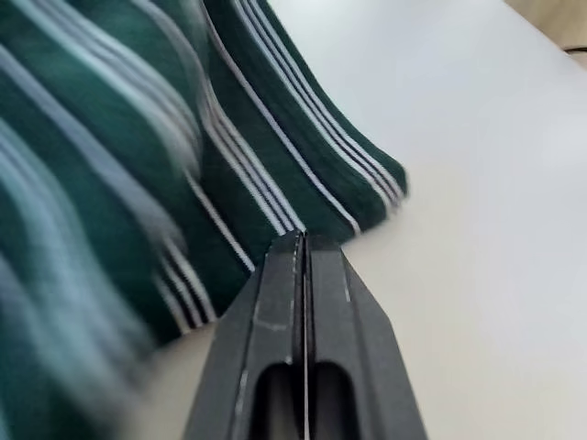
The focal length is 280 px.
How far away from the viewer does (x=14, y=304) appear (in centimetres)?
7.8

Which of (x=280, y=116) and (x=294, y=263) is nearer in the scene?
(x=294, y=263)

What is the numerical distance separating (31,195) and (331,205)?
3.83 inches

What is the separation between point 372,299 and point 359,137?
0.085 metres

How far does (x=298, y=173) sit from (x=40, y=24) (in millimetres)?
102

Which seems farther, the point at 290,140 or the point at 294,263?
the point at 290,140

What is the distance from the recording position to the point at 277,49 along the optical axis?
0.125 metres

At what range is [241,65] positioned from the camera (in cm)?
12.1

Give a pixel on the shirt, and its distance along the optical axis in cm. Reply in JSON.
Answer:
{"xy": [302, 155], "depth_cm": 11.5}

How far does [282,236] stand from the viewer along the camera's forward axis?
80 mm

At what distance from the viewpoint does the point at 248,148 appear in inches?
4.20

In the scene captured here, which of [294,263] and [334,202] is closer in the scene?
[294,263]

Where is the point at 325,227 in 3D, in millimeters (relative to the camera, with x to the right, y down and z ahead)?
(11, -2, 107)

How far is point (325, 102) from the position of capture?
123mm

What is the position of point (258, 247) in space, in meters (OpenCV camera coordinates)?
(-0.013, 0.005, 0.097)

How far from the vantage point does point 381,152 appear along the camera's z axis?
12.1cm

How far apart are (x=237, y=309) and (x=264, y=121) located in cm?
8.4

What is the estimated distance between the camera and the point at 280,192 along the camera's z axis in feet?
0.343
